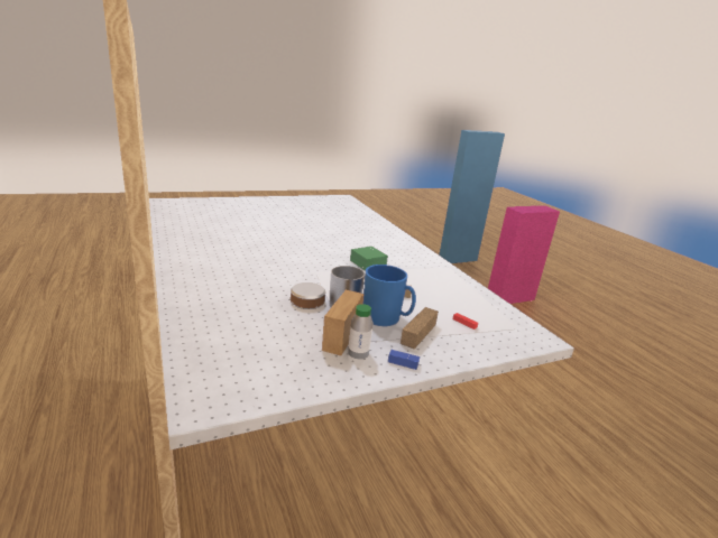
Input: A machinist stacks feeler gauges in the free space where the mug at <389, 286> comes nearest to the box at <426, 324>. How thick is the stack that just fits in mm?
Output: 12
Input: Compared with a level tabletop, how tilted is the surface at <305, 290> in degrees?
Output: 1
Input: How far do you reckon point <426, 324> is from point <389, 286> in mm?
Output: 116
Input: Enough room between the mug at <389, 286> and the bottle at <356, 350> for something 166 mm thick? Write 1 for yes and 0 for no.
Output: 0
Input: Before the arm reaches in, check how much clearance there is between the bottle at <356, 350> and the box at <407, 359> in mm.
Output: 41
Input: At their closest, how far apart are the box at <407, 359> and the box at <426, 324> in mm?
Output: 46
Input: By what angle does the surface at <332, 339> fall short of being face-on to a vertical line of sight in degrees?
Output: 90
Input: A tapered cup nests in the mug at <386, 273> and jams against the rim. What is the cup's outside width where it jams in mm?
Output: 89
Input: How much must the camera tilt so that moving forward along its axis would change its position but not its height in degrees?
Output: 24
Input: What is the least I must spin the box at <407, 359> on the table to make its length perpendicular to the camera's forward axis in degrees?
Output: 18
